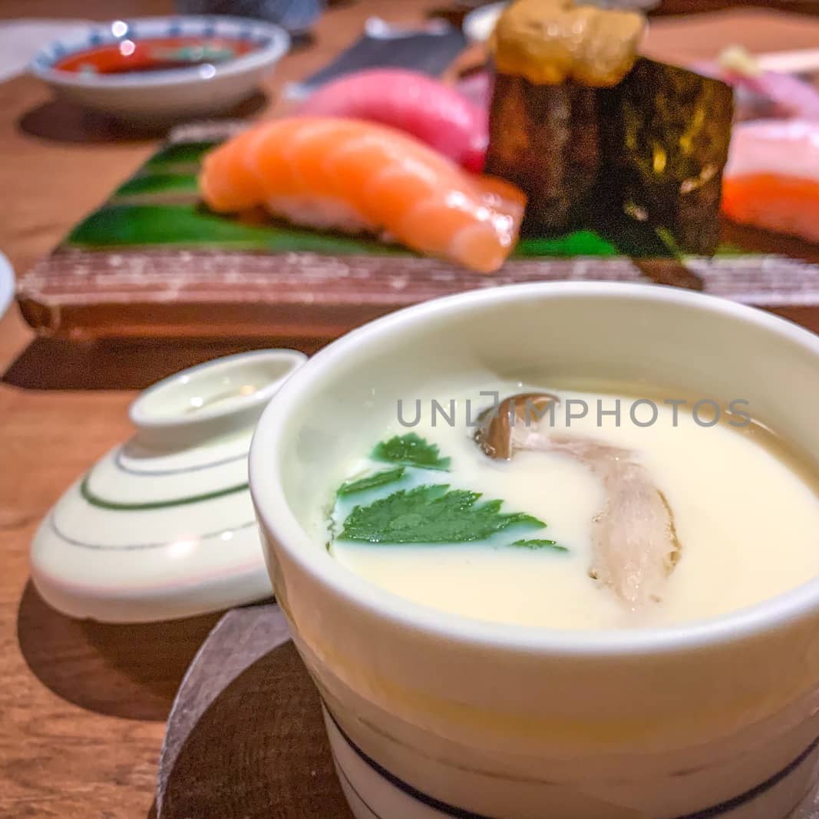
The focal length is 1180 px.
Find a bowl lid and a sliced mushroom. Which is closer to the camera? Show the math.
Bowl lid: pixel (166, 503), depth ≈ 17.8 cm
Sliced mushroom: pixel (624, 513), depth ≈ 15.0 cm
Compare the depths: 15.0 < 17.8
Closer: sliced mushroom
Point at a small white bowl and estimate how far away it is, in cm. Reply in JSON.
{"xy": [165, 82], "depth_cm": 34.9}
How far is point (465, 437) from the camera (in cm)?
16.4
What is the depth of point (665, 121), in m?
0.252
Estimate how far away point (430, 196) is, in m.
0.267
